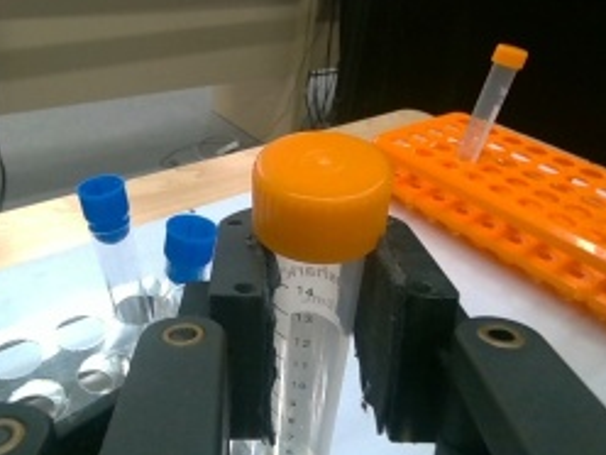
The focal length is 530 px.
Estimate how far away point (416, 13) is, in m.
1.338
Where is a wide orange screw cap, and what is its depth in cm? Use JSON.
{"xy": [323, 206], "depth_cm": 8.5}
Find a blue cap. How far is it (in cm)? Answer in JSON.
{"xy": [101, 192], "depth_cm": 17.2}
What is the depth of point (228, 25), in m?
1.620
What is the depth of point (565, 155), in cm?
41.8
